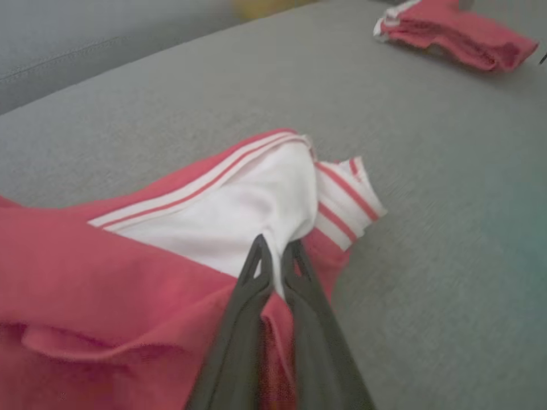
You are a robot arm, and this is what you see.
Give the depth of pixel (404, 289) relative to the camera. Reply in plain English. The depth is 0.158 m.
Give the depth of the garment seen at (231, 211) relative to the camera. Reply in plain English. The depth is 0.131 m.
Give the depth of pixel (400, 129) relative to the camera. Reply in plain English. The depth is 0.239 m.
Give the depth of pixel (434, 40) relative to the camera. Reply in plain English. The depth is 0.307 m.
Give the depth of pixel (519, 140) relative to the camera. Reply in plain English. The depth is 0.251 m.
Give the depth of pixel (335, 80) relative to the camera. Reply in plain English. The depth is 0.281 m.
At what distance from the camera does pixel (244, 76) appear? Reply in plain English. Roughly 0.279 m from the viewpoint.
